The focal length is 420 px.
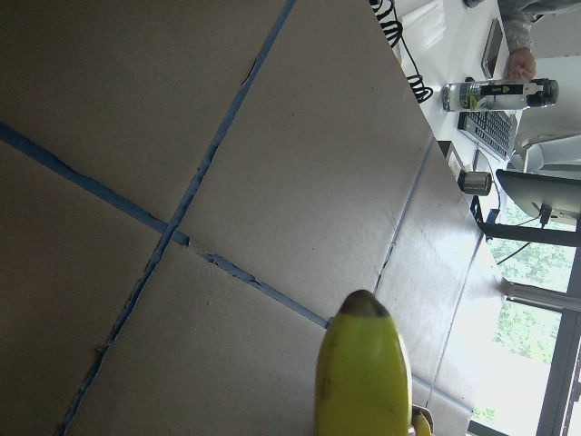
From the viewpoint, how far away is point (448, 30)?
0.99m

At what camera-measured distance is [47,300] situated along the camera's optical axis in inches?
11.96

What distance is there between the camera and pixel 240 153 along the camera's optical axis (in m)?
0.42

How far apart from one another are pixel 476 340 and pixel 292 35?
996mm

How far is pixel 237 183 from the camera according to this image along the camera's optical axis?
0.43 m

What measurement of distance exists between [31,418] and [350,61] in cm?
50.0

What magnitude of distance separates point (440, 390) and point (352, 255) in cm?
56.3

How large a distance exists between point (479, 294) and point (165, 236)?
981mm

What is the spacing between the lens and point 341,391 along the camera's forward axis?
5.58 inches

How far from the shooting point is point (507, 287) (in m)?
1.33

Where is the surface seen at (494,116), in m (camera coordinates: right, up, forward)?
(0.612, 0.312, 1.270)

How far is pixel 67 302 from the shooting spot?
1.033 feet

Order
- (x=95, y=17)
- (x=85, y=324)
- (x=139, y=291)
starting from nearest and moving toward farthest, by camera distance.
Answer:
1. (x=95, y=17)
2. (x=85, y=324)
3. (x=139, y=291)

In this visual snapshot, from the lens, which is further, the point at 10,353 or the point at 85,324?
the point at 85,324

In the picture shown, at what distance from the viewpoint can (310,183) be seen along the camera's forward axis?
515 mm

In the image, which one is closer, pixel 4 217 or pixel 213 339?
pixel 4 217

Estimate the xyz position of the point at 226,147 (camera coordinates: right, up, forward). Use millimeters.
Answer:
(-63, 71, 410)

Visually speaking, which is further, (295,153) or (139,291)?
(295,153)

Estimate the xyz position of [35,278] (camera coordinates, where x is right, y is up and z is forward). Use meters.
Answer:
(-0.179, -0.041, 0.296)

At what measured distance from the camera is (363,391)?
141 millimetres

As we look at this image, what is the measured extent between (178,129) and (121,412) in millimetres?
248

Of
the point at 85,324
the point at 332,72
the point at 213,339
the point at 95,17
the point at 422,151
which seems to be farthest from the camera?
the point at 422,151

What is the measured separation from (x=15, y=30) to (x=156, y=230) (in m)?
0.17
